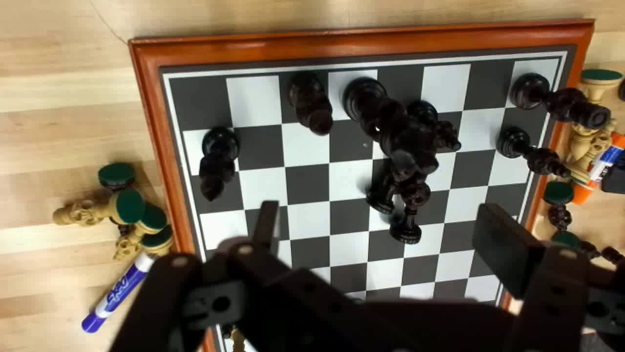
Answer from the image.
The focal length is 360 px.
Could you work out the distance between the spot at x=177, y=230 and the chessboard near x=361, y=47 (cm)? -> 22.6
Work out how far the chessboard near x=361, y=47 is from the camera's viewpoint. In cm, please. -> 27.9
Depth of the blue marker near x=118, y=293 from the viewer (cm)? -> 35.0
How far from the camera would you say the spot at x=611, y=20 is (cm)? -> 32.0
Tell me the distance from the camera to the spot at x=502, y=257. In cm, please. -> 13.8
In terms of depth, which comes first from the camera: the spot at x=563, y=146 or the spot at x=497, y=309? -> spot at x=497, y=309
